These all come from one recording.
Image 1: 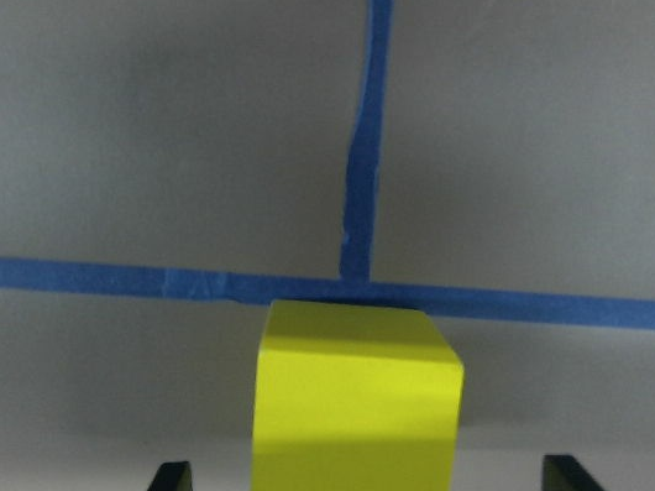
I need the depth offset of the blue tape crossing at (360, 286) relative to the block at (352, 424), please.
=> ~1.9 inches.
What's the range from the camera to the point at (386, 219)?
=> ~7.2 inches.
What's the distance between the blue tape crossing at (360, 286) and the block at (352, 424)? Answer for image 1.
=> ~2.2 inches.
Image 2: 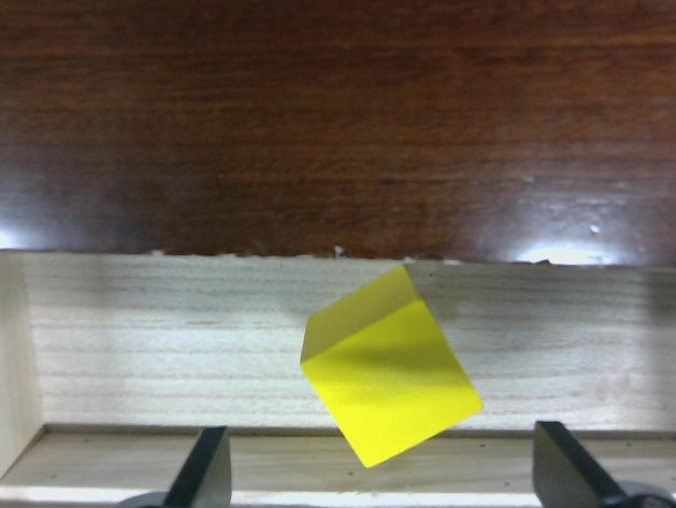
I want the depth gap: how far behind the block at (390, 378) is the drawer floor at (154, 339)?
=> ~1.9 inches.
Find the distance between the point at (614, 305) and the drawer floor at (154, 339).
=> ~8.2 inches.
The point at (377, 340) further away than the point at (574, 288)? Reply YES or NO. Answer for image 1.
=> NO.
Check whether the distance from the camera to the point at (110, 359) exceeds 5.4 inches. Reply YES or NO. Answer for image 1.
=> YES.
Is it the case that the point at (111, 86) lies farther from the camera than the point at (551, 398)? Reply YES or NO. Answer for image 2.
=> NO.
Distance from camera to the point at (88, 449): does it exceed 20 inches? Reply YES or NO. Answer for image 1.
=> NO.
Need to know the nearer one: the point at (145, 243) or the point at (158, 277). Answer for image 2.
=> The point at (145, 243).
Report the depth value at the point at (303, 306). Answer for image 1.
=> ~7.0 inches.
